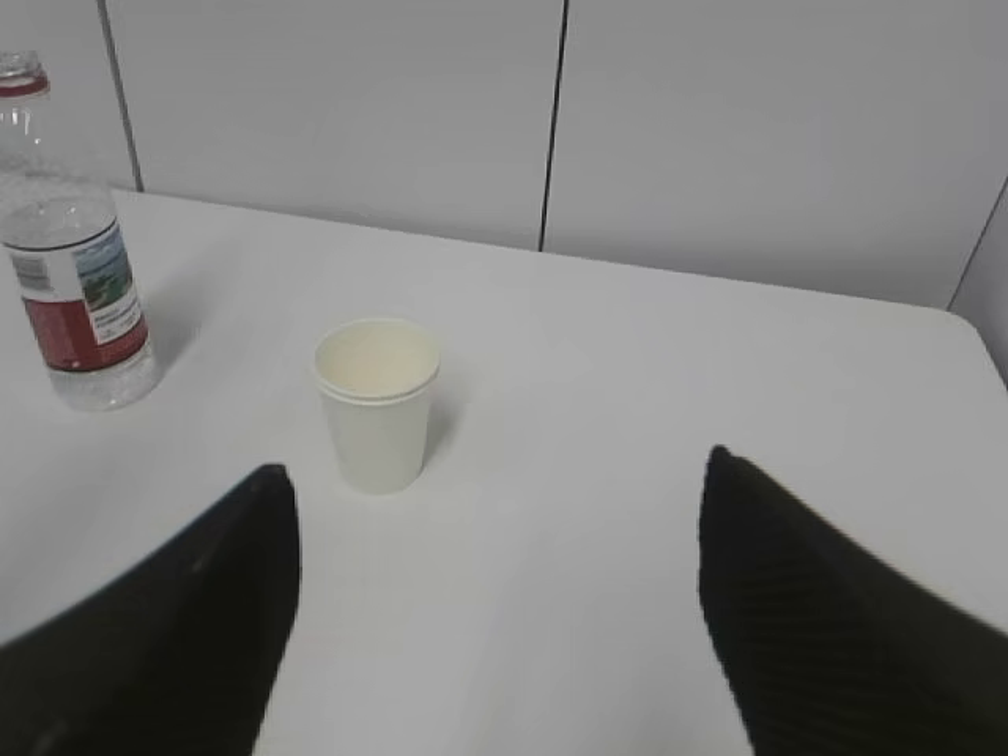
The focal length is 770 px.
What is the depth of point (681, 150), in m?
0.696
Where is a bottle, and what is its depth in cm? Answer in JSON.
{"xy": [71, 268], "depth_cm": 45.7}
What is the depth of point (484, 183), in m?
0.738
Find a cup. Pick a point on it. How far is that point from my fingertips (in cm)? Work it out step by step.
Where the fingertips would meet: at (500, 511), depth ≈ 12.1 cm
Cup: at (375, 402), depth ≈ 42.0 cm
Ahead = object depth − fingertip depth = 42.0 − 12.1 = 29.9 cm
Right of the fingertips ≈ -7.1 cm
Down from the fingertips ≈ 0.3 cm
Total distance = √(ahead² + right² + down²) = √(29.9² + (-7.1)² + 0.3²) = 30.7 cm
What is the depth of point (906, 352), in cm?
64.7
